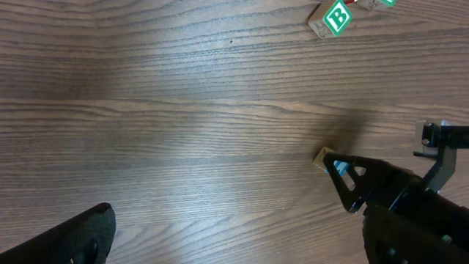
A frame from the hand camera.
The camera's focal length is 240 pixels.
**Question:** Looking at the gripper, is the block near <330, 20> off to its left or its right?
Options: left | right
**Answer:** right

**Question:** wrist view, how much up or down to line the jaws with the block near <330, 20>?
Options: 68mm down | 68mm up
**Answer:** 68mm up

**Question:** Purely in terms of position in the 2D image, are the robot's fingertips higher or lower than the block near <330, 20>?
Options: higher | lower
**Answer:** lower

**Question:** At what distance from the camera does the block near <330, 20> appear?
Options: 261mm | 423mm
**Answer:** 261mm

